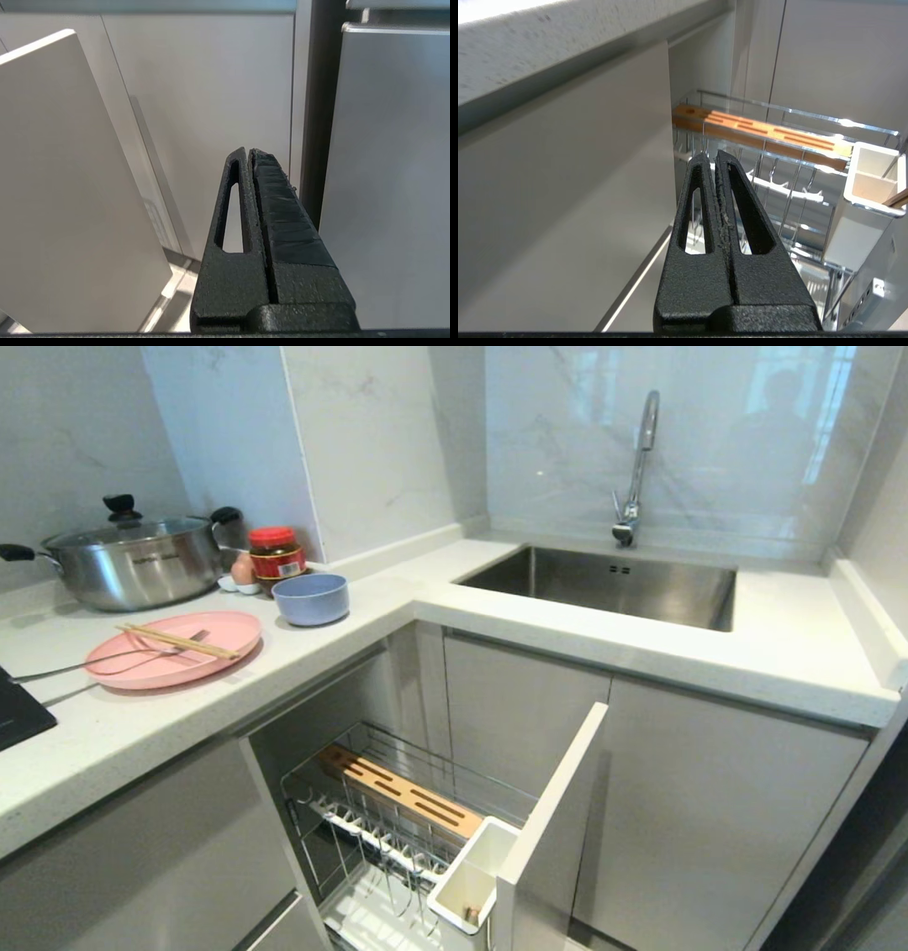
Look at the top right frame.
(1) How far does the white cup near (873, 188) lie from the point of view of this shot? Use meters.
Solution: 0.482
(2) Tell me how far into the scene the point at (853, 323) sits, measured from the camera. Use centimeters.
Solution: 59.9
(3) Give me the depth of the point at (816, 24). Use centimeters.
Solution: 59.9
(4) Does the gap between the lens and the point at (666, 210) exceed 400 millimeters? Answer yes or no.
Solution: Yes
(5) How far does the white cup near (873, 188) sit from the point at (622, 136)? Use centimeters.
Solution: 40.3
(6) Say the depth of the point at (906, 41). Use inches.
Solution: 21.7
